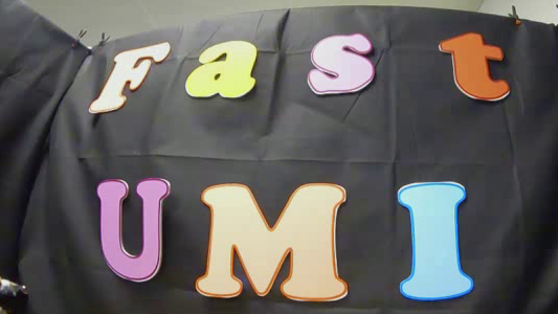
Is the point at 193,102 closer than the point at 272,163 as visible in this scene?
No

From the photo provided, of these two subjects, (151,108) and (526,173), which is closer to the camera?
(526,173)

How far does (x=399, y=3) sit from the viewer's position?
2.210 m

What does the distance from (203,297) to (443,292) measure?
590 mm

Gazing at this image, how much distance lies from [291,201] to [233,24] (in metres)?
0.777

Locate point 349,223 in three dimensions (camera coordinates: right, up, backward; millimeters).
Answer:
(165, -179, -770)

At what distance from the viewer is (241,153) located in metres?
0.901

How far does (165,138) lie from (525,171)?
1.005 m

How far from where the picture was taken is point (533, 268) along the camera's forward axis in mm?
589

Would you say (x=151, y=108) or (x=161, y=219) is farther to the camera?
(x=151, y=108)

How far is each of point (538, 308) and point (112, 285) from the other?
116.5cm

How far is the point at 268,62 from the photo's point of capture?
1017 mm

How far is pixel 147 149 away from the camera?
971 millimetres

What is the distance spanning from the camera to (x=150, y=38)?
1.236 meters

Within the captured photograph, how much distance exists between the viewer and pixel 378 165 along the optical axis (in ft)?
2.663

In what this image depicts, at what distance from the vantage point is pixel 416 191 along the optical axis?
75.2 centimetres

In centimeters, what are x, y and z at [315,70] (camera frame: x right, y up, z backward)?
(9.9, 29.3, -96.8)

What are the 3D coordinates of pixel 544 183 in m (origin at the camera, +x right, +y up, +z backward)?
(0.665, -0.056, -0.650)

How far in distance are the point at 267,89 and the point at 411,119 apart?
1.387 feet

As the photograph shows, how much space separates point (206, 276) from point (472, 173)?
73.2 centimetres

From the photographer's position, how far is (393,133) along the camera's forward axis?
834 millimetres
